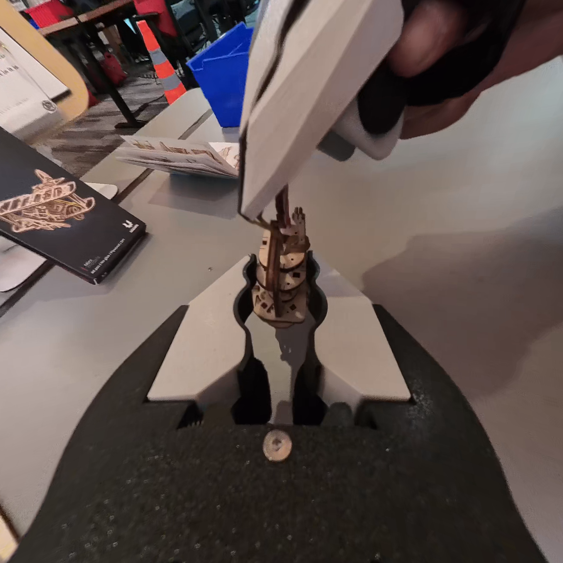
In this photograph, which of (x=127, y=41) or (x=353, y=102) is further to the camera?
(x=127, y=41)

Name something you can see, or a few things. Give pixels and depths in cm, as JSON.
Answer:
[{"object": "tan slotted-disc wooden model", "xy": [279, 285], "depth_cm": 12.2}]

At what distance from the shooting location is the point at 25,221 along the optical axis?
243 mm

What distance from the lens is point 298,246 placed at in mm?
124

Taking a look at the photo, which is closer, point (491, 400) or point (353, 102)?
point (353, 102)

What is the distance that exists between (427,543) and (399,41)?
0.389ft

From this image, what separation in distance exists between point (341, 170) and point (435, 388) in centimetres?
30.4

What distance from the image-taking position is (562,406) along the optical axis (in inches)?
5.54

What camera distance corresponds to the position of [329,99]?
0.064 metres

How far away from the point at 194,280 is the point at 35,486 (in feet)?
0.648

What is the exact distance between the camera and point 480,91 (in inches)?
4.83

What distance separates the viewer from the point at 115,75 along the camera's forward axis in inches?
139.82

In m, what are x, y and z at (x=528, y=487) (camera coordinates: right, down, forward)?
(0.132, 0.110, 0.126)

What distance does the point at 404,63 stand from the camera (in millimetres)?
73

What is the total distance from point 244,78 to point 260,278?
39.8cm

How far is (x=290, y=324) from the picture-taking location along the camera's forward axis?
139 millimetres

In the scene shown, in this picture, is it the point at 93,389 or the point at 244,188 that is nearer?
the point at 244,188

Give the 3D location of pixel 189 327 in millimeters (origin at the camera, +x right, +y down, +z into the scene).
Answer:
(-33, 16, 84)
